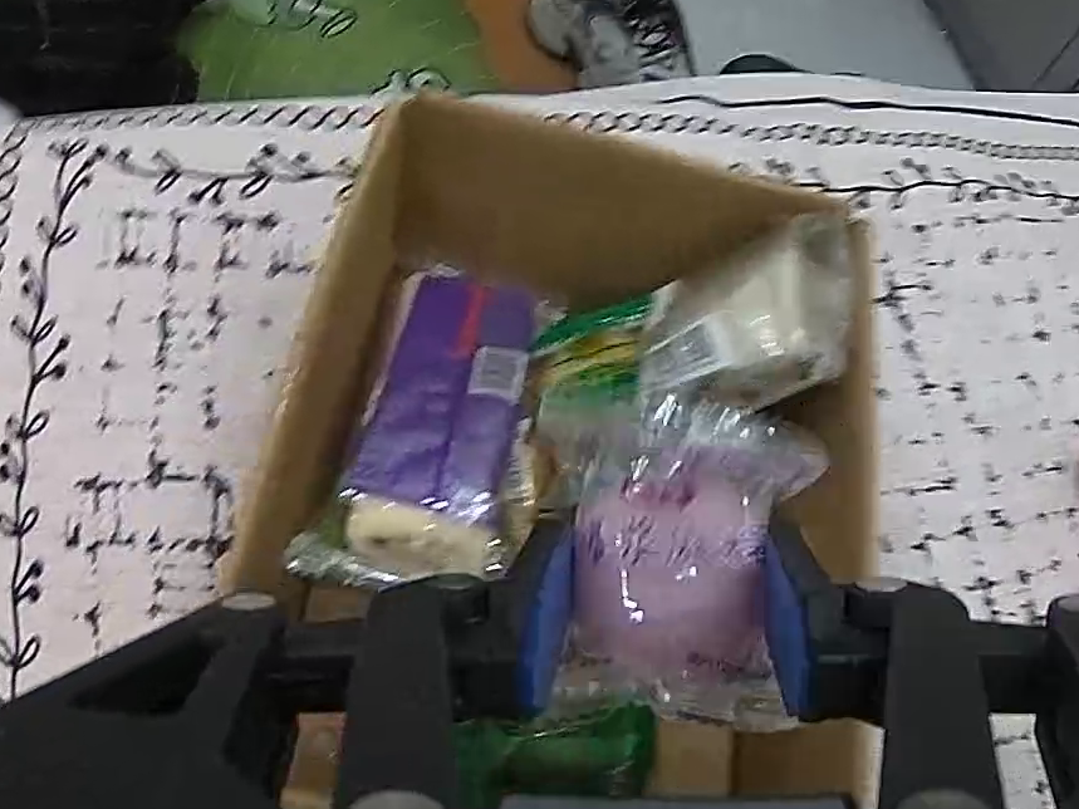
distant one of the purple packet at x=449, y=412, the green mat at x=317, y=10	The green mat
distant one of the cardboard box at x=480, y=186, the pink snack pack at x=668, y=569	The cardboard box
the pale wrapped bar at x=756, y=318 width	4.6 centimetres
the pale wrapped bar at x=756, y=318 longest visible dimension	6.9 centimetres
camera-to-pale wrapped bar at x=756, y=318 distance	26.1 centimetres
